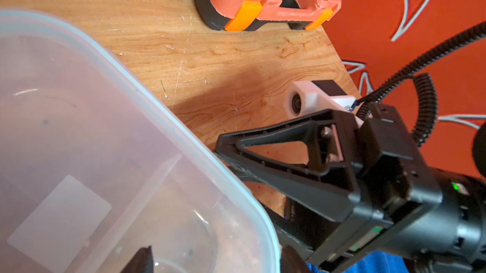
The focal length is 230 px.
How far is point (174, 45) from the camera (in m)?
0.23
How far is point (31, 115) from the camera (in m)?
0.15
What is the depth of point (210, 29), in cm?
27.2
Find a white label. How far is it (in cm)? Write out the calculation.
Position in the image: (57, 228)
Endpoints: (37, 207), (85, 242)
Span in the image = √((85 - 37)² + (242 - 207)²) = 59 px
True span ≈ 3.5 cm
Distance from the camera = focal length × true span / span in the image = 230 × 3.5 / 59 = 13.6 cm
